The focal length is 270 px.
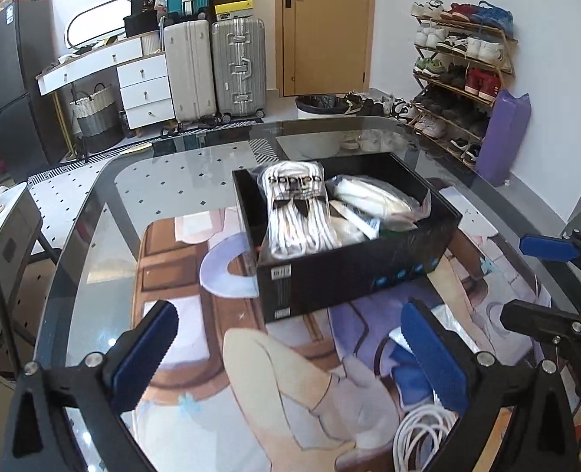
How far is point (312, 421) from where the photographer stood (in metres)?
0.151

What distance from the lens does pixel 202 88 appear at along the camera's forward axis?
4.925 feet

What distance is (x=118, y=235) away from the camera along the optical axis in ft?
0.931

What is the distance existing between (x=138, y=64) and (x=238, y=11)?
2.457 feet

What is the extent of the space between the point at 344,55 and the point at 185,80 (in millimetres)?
1489

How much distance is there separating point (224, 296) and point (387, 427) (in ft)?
0.564

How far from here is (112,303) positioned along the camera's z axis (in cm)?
21.4

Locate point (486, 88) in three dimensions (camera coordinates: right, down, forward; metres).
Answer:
(1.047, -0.770, 0.963)

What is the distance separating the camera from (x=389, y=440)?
0.136 meters

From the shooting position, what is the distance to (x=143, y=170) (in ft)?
1.332

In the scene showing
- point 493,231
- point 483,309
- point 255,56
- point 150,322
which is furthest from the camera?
point 255,56

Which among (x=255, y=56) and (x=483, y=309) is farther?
(x=255, y=56)

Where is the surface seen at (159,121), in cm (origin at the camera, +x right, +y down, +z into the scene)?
(-90.9, -78.4, 156.8)

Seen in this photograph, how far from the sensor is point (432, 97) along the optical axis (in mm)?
1423

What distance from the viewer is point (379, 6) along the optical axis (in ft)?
5.413

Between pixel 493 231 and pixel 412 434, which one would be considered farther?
pixel 493 231

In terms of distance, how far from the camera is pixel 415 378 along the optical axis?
16.9cm

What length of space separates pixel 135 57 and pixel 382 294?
185.4 centimetres

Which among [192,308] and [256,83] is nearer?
[192,308]

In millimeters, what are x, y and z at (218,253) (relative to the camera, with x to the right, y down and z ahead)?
(-72, 18, 262)

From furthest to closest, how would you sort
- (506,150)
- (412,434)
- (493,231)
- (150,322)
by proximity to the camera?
1. (506,150)
2. (493,231)
3. (412,434)
4. (150,322)

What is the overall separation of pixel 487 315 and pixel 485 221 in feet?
0.541

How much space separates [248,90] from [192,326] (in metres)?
1.751
